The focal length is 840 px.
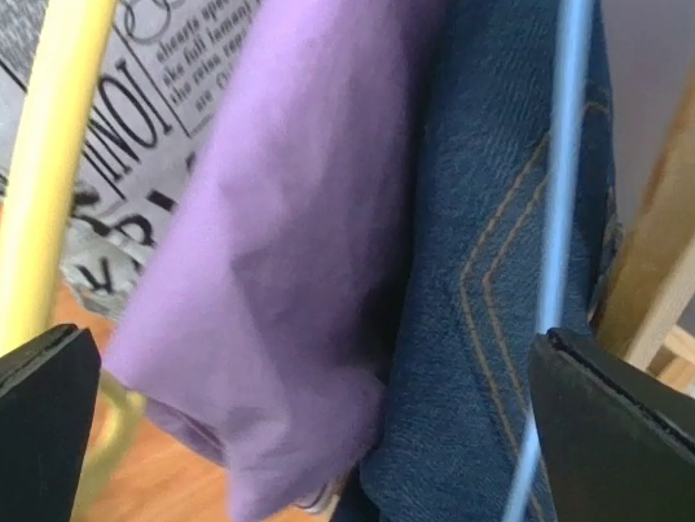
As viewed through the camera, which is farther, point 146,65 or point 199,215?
point 146,65

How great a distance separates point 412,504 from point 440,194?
0.282ft

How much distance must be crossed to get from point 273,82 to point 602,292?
109 millimetres

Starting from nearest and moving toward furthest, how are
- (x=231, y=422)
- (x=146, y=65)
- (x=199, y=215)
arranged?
1. (x=199, y=215)
2. (x=231, y=422)
3. (x=146, y=65)

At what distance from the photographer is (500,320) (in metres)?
0.23

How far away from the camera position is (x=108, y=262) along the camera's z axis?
38.3 cm

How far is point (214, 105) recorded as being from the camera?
0.34 meters

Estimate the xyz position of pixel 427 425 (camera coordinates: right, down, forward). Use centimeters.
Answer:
(2.2, 4.5, 23.1)

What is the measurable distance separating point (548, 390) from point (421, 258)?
0.350 ft

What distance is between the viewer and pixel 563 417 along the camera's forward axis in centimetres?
13.0

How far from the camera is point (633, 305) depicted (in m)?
0.23

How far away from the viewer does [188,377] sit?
0.737 feet

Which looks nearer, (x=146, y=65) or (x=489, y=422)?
(x=489, y=422)

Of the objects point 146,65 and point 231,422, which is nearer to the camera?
point 231,422

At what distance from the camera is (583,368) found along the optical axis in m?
0.12

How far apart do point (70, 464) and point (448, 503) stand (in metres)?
0.12

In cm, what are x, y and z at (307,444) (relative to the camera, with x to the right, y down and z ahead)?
(-1.2, 5.4, 24.7)

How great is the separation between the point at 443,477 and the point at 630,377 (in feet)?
0.39

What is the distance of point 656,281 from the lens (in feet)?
0.73

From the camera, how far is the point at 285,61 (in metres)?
0.21

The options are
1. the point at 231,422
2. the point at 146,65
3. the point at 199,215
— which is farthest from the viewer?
the point at 146,65

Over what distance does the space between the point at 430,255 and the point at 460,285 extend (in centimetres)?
1.3

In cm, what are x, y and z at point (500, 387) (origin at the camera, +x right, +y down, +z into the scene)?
(4.0, 3.4, 22.4)
